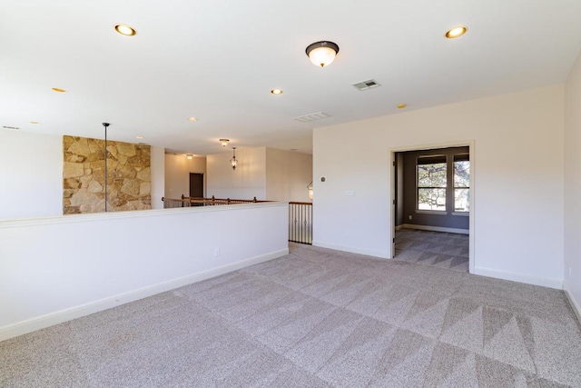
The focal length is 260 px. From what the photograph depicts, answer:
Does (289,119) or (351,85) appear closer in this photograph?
(351,85)

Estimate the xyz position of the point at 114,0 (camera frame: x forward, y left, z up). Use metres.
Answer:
(1.88, 1.29, 1.42)

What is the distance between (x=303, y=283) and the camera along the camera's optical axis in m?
3.64

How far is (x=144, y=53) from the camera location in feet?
8.56

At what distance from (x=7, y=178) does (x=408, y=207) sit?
1095 centimetres

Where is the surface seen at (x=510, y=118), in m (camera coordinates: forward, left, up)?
(3.75, -3.22, 1.10)

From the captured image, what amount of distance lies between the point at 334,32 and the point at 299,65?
0.68 metres

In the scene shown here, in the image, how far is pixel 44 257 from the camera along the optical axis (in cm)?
252

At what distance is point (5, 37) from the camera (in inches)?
92.1

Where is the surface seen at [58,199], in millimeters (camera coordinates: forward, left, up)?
(6617, 5993, -141)

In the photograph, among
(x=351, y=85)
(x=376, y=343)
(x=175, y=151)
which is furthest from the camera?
(x=175, y=151)

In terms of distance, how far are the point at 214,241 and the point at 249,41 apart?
109 inches

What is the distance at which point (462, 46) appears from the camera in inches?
98.5

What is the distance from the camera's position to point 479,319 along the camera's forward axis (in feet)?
8.77

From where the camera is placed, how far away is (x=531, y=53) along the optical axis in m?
2.63

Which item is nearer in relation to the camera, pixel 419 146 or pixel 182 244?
pixel 182 244

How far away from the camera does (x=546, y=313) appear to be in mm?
2768

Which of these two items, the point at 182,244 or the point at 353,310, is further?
the point at 182,244

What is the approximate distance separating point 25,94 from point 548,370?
6645 mm

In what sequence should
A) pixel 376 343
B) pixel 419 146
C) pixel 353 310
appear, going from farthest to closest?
pixel 419 146 → pixel 353 310 → pixel 376 343

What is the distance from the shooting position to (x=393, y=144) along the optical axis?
4.83 metres

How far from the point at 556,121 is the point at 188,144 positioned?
8.28 m

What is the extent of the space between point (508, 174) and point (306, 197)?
735 cm
